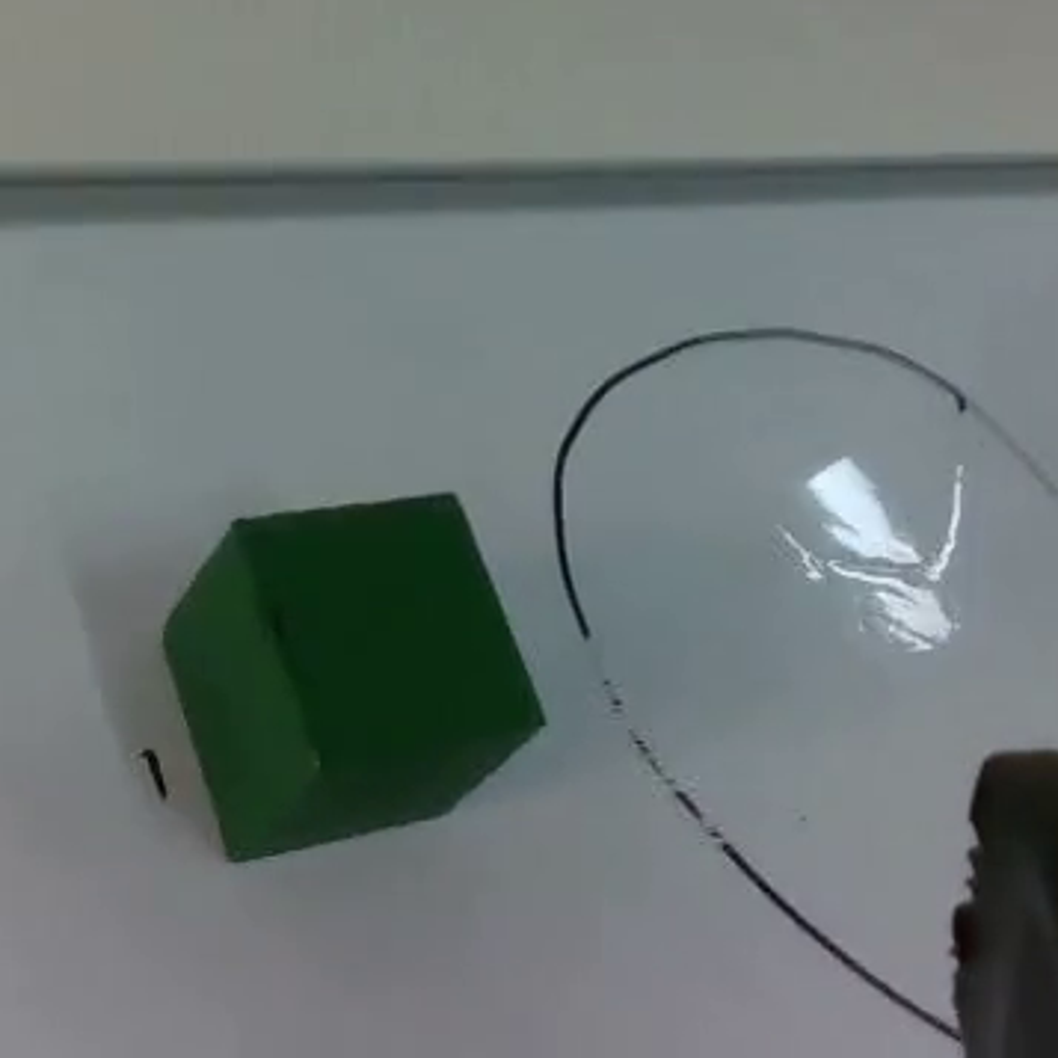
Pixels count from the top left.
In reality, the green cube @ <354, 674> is 6.7 cm wide.
